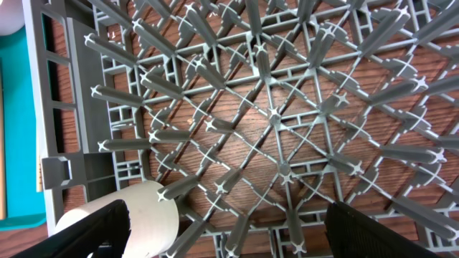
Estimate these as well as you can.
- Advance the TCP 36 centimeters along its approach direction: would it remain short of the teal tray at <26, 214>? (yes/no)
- no
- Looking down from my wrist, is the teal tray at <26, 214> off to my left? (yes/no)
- yes
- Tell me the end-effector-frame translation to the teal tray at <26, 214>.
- left 29.6 centimeters; down 18.5 centimeters; forward 18.1 centimeters
